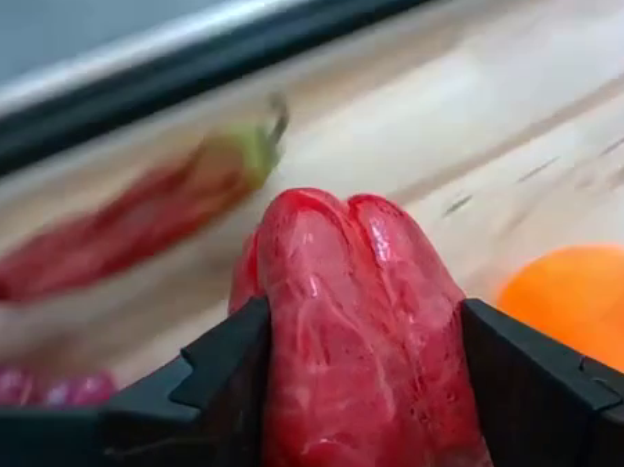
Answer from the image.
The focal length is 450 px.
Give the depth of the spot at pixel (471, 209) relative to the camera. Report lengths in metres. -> 0.217 m
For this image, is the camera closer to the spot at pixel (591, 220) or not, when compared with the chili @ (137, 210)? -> no
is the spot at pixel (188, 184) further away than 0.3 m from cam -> no
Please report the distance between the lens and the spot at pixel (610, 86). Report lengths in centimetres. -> 24.6 cm
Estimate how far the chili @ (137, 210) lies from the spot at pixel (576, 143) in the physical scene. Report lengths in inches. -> 8.7 in
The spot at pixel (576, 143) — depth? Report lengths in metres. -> 0.233 m
